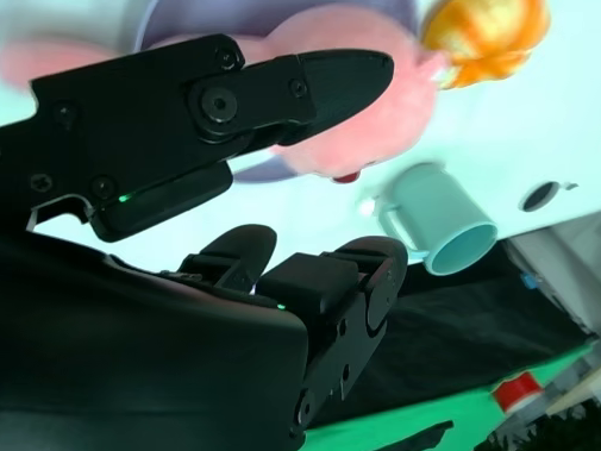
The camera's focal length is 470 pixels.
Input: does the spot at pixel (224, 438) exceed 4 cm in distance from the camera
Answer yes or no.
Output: Yes.
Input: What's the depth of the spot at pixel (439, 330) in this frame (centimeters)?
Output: 87.4
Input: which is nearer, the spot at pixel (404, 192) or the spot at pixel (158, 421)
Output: spot at pixel (158, 421)
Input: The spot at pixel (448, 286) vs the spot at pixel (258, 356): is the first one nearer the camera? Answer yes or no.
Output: No.
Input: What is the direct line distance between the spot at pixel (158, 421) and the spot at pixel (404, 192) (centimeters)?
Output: 42.8
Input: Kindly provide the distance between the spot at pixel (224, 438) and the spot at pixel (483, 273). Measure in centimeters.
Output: 97.4
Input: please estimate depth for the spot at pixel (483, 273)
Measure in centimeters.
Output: 96.1
